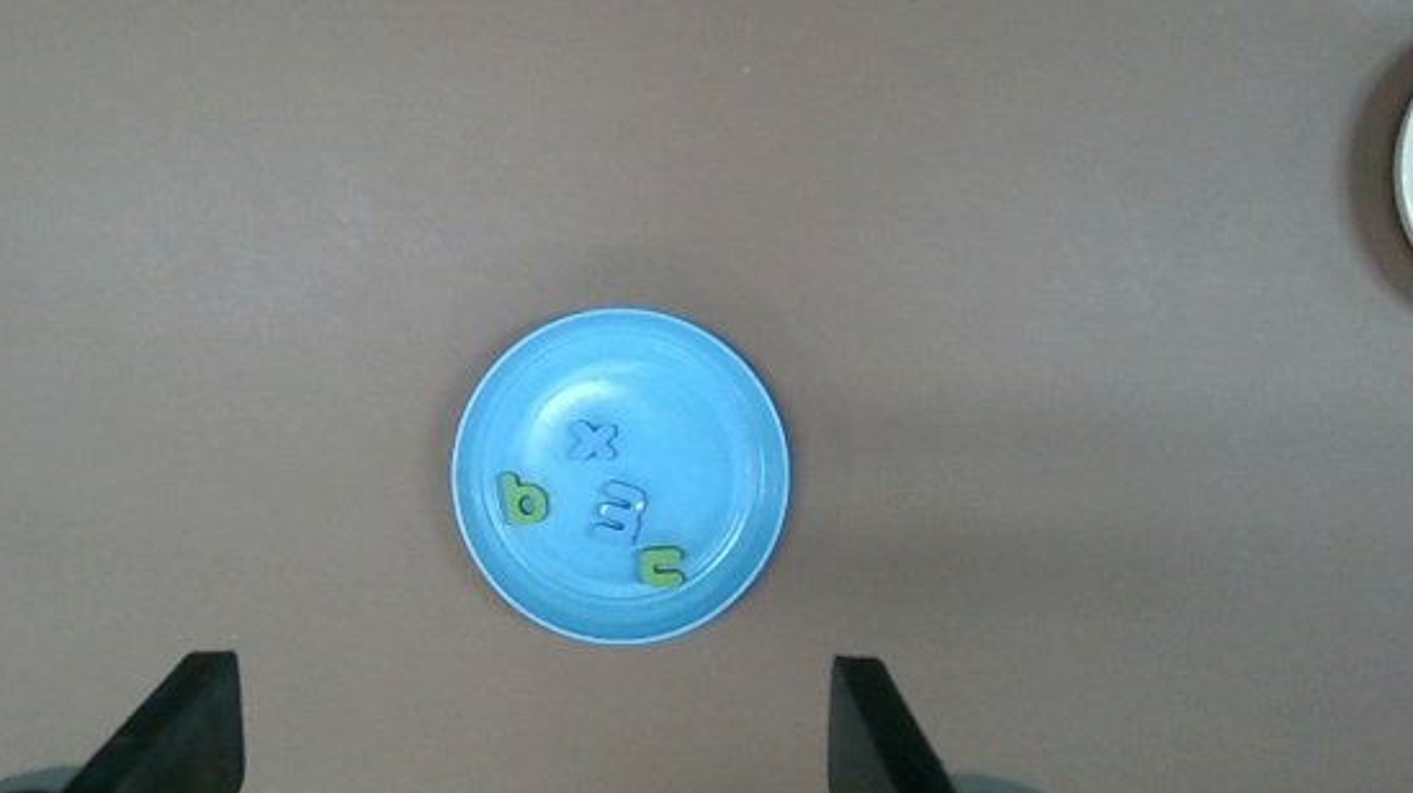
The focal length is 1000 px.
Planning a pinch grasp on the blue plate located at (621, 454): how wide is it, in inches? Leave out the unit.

7.8

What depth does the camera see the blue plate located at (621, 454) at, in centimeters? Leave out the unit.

61.1

